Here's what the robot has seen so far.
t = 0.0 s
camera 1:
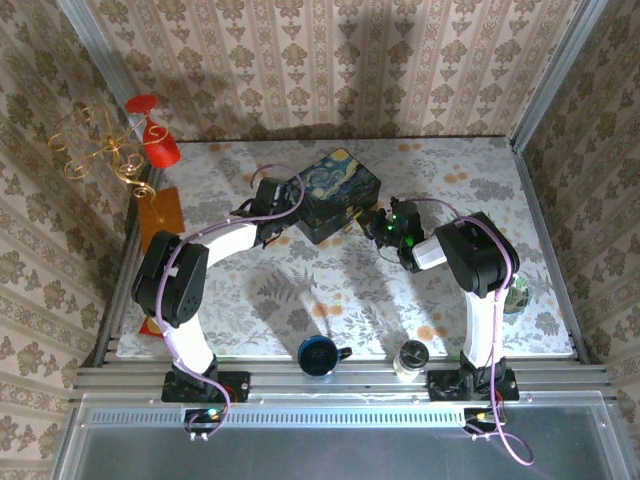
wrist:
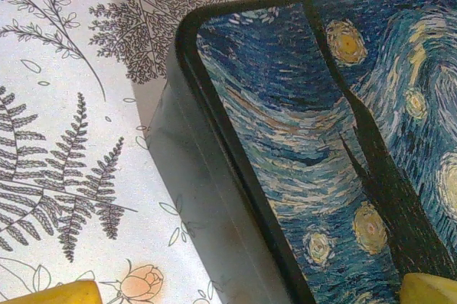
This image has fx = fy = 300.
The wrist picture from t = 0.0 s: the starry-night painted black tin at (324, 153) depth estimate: 8.9 cm.
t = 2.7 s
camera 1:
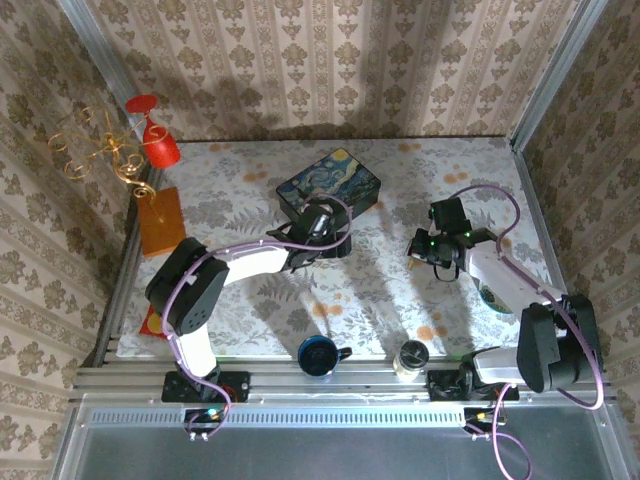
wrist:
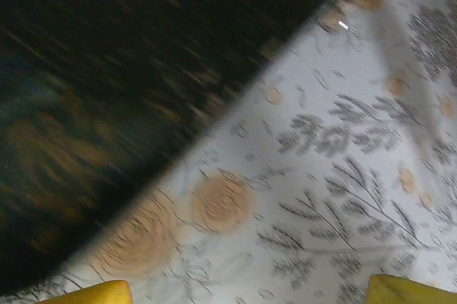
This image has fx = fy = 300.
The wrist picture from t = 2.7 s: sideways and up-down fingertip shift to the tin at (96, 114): 6.6 cm to the left, 4.3 cm up.
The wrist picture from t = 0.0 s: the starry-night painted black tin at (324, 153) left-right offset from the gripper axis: 2.3 cm to the right.
